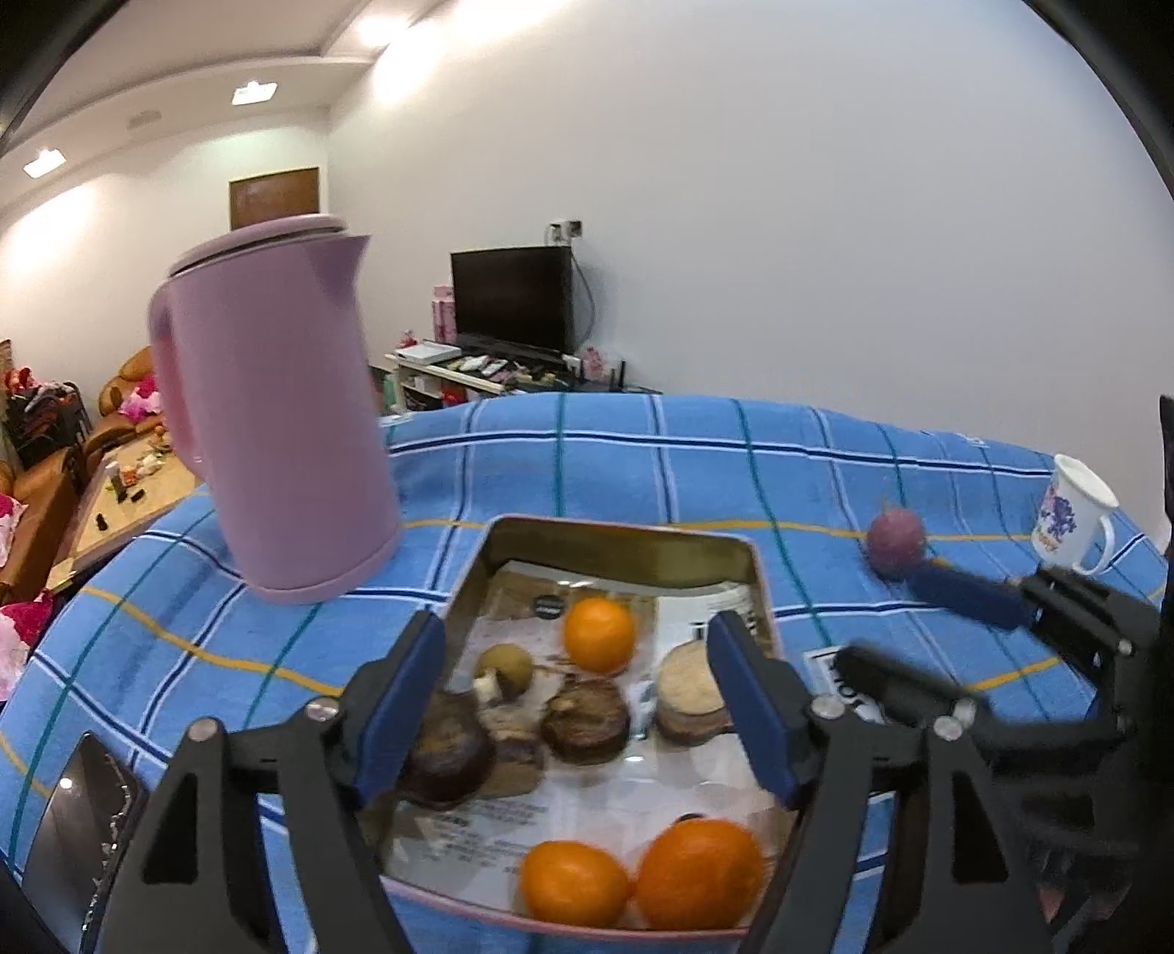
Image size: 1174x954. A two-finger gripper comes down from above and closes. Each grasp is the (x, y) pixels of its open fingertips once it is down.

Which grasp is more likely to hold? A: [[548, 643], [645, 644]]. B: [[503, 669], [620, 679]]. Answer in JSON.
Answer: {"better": "A", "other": "finger_hits_object"}

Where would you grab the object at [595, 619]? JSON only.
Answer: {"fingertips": [[542, 646], [652, 652]]}

